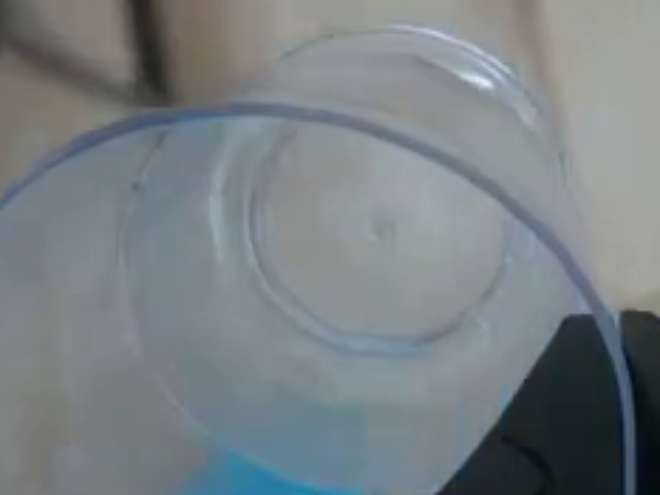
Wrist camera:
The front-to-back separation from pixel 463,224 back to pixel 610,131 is 16 centimeters.
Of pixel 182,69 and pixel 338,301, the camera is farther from pixel 182,69.
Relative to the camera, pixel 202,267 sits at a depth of 15 centimeters.
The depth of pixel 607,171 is 30 centimeters.
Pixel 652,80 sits 30 centimeters from the camera.
